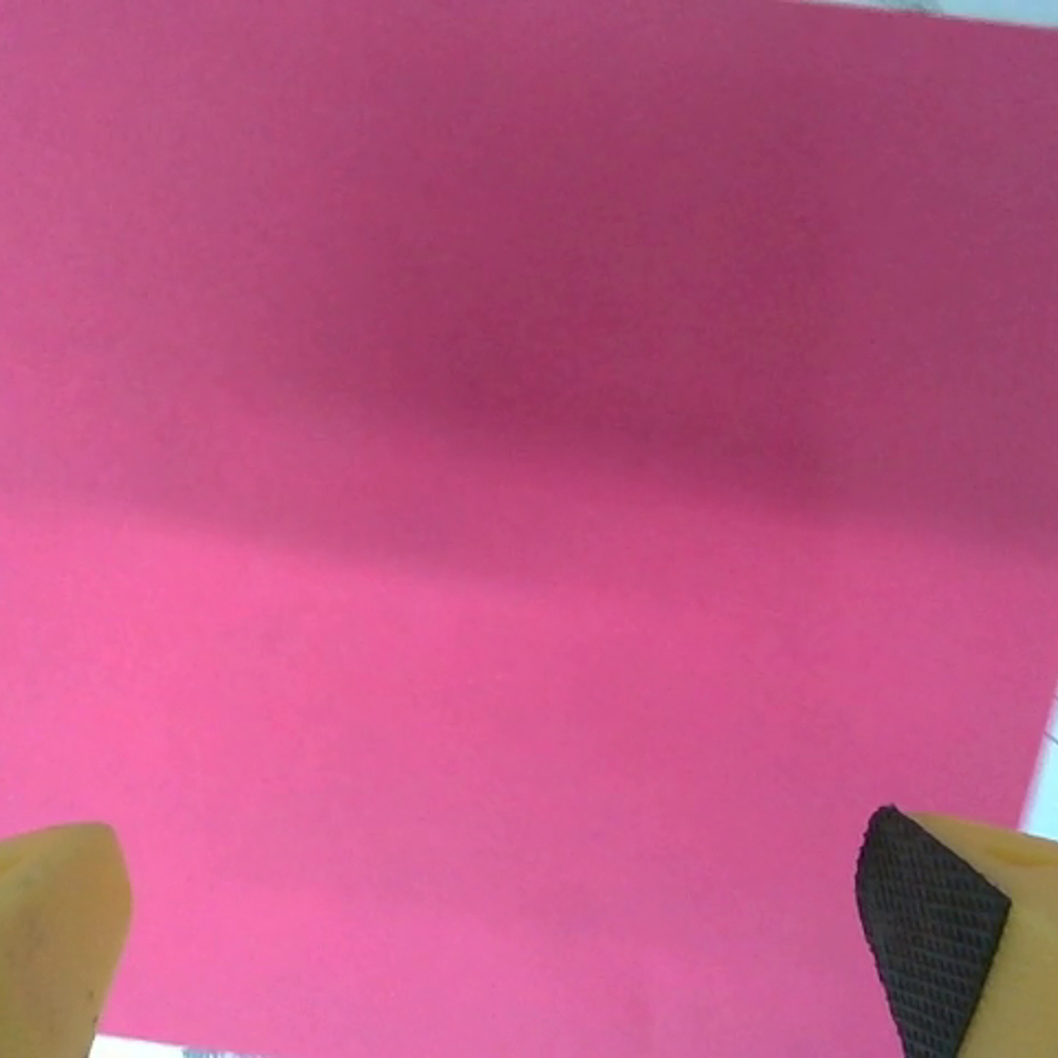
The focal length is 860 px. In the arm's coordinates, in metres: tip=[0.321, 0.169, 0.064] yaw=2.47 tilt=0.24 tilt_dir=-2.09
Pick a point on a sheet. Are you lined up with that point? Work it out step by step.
Sheet: at (505, 554)
Where the gripper would land: (506, 678)
Offset right in the image: about 0.000 m
Offset up in the image: about 0.021 m
Image right, in the arm's axes = (cos(yaw), sin(yaw)) = (cos(2.47), sin(2.47)) = (-0.783, 0.622)
Image up, in the arm's axes = (-sin(yaw), cos(yaw)) = (-0.622, -0.783)
Move = offset right * image right + offset up * image up = 0.000 * (-0.783, 0.622) + 0.021 * (-0.622, -0.783) = (-0.013, -0.016) m
Goal = tip + move = (0.321, 0.169) + (-0.013, -0.016) = (0.308, 0.153) m
Length of the move = sqrt((-0.013)^2 + (-0.016)^2) = 0.021 m
Lined up (within 0.02 m)? 0.021 >= 0.02, so no
